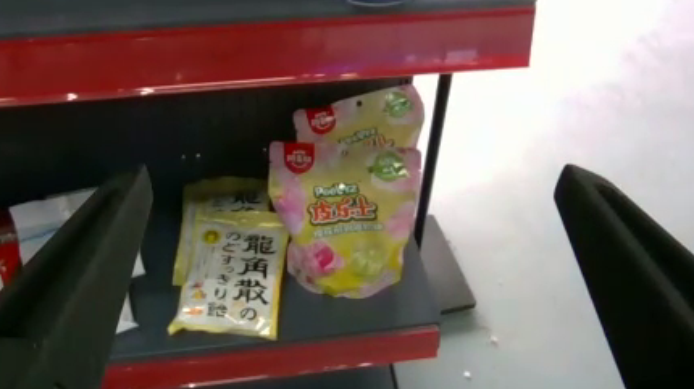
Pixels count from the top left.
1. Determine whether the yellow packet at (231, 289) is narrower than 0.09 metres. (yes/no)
No.
